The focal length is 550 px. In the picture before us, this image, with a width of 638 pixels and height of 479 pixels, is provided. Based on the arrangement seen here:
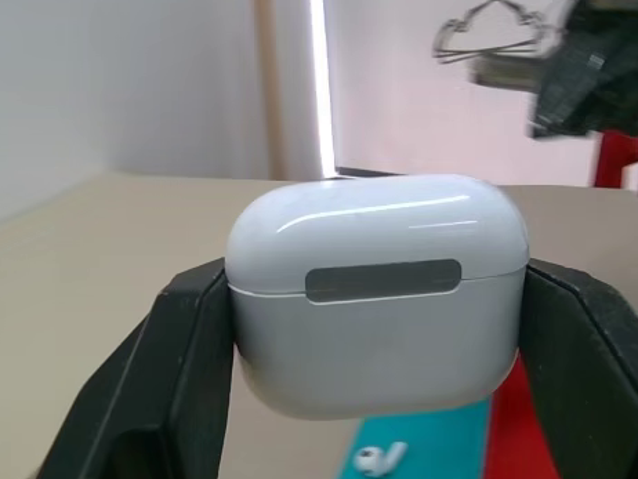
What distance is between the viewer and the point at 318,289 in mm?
86

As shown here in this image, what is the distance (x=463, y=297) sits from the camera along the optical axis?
8.7 centimetres

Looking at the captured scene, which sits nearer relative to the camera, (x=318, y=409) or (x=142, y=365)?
(x=142, y=365)

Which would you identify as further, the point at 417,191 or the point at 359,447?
the point at 359,447

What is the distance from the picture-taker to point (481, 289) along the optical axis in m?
0.087

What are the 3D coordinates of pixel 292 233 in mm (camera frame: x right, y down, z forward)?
(-4, -1, 84)

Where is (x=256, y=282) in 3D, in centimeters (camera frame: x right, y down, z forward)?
(-1.0, 0.7, 8.5)

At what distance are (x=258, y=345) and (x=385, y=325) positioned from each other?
21mm

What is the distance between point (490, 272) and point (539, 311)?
0.036ft

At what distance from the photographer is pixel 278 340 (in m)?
0.089

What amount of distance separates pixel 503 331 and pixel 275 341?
3.8 centimetres

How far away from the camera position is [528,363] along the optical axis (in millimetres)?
91

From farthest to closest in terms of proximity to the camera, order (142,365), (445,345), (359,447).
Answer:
(359,447) > (445,345) > (142,365)

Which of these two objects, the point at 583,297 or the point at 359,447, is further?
the point at 359,447

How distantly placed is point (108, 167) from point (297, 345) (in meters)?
0.826

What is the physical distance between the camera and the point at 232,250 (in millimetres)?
87

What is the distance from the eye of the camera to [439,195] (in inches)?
3.40

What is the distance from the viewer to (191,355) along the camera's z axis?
2.67 inches

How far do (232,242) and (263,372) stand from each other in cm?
2.3

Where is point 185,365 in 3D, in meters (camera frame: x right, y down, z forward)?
(-0.016, 0.015, 0.066)

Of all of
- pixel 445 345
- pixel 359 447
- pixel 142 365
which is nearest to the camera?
pixel 142 365

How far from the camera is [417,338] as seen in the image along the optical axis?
0.294 feet
